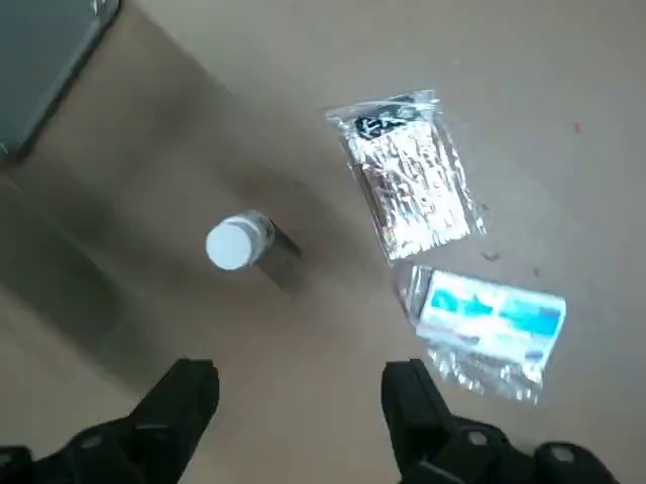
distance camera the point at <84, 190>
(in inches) ~11.9 inches
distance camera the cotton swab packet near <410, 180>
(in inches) ~10.9 inches
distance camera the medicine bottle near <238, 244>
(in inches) ~9.4 inches
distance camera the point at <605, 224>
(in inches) ~10.7 inches
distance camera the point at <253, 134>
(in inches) ~11.1 inches
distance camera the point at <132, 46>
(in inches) ~10.9 inches
